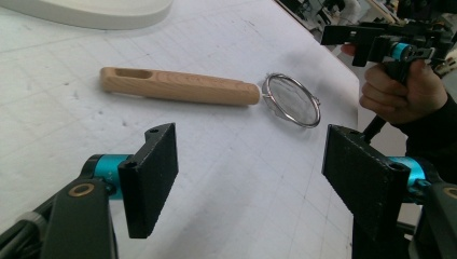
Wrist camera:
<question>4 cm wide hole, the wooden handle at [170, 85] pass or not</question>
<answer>yes</answer>
